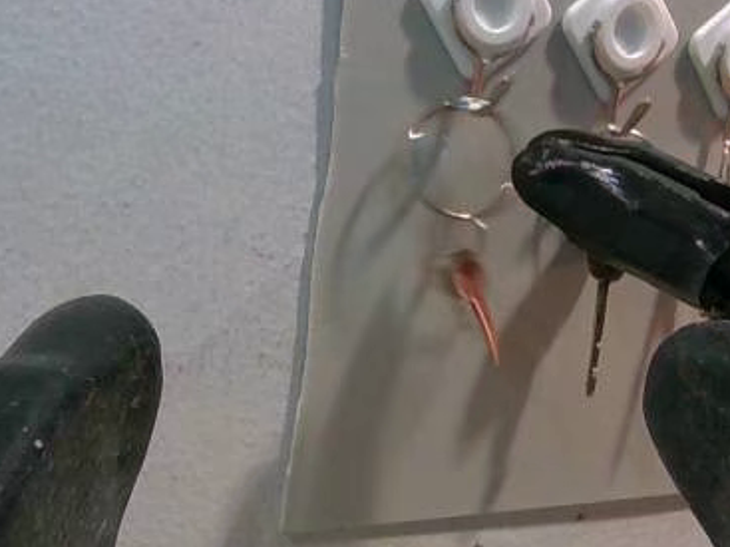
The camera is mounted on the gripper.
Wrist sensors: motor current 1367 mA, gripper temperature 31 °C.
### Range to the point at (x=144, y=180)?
approx. 249 millimeters

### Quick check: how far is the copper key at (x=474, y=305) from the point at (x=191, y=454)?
approx. 116 millimeters

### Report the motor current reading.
The motor current is 1367 mA.

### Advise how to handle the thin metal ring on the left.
Pinch it gently, without bending it.

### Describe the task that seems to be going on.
The gripper seems to be taking keys off hooks or hanging them up.

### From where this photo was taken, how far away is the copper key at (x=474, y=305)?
approx. 304 millimeters

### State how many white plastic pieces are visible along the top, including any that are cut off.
Three white pieces

